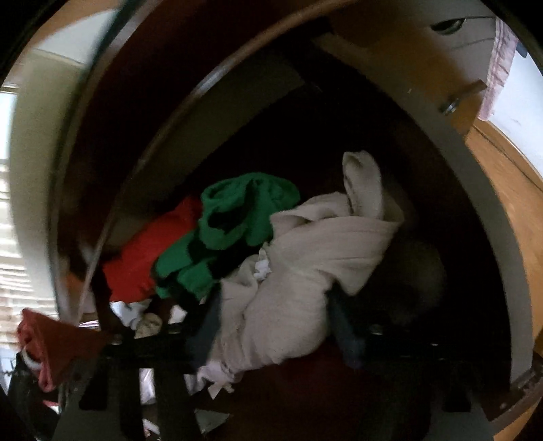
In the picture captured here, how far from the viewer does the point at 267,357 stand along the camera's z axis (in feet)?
0.296

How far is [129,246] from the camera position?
0.184 meters

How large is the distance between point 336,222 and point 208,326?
76mm

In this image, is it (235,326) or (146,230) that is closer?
(235,326)

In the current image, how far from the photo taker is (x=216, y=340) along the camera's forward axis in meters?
0.108

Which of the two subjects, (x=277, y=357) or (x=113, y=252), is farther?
(x=113, y=252)

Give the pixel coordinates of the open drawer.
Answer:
(481, 217)

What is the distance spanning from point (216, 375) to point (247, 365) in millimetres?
33

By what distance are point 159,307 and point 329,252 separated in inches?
9.44

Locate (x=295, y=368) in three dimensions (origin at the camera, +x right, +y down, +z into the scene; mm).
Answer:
(14, 82, 109)

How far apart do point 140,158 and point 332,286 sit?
0.119 metres

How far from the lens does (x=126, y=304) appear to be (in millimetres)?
229

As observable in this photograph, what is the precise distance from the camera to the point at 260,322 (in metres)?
0.095

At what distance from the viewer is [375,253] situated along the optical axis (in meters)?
0.086

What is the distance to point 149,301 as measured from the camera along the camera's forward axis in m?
0.240

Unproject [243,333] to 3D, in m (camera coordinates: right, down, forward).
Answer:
(-0.015, 0.051, 0.098)

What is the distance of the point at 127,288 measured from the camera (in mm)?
184

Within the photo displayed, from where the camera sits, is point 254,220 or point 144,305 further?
point 144,305
